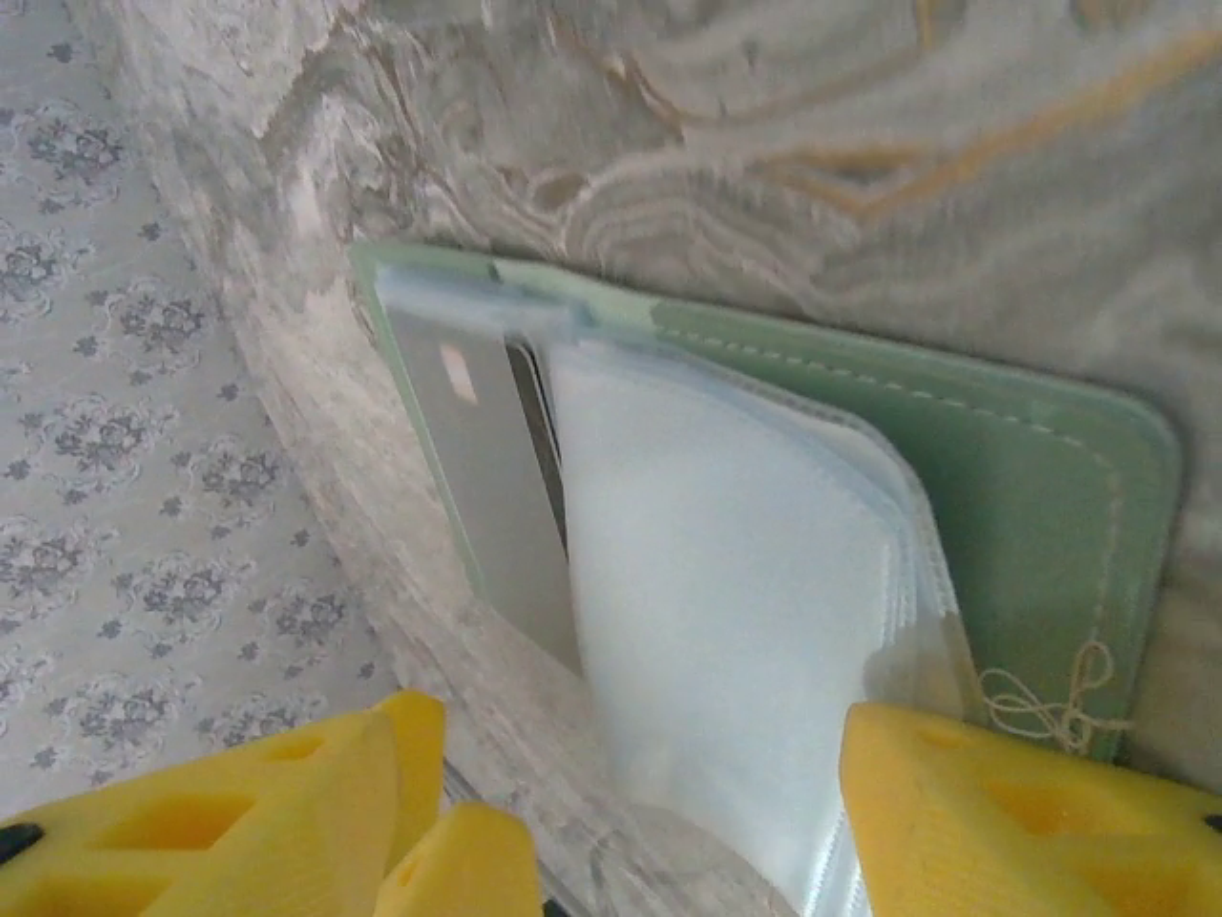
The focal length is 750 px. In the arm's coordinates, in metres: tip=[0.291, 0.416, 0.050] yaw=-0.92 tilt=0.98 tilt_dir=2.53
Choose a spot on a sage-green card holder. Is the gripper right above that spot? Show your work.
Sage-green card holder: pixel (1051, 476)
Spot straight below the gripper: (758, 648)
Gap right in the picture ≈ 0.022 m
Gap up in the picture ≈ 0.042 m
Picture right, in the arm's axes = (cos(yaw), sin(yaw)) = (cos(-0.92), sin(-0.92)) = (0.606, -0.796)
Picture up, in the arm's axes = (-sin(yaw), cos(yaw)) = (0.796, 0.606)
Move = gap right * picture right + gap up * picture up = 0.022 * (0.606, -0.796) + 0.042 * (0.796, 0.606) = (0.047, 0.008) m
Target = tip + move = (0.291, 0.416) + (0.047, 0.008) = (0.338, 0.424) m
Length of the move = sqrt(0.047^2 + 0.008^2) = 0.048 m
Lined up (within 0.02 m)? 0.048 >= 0.02, so no
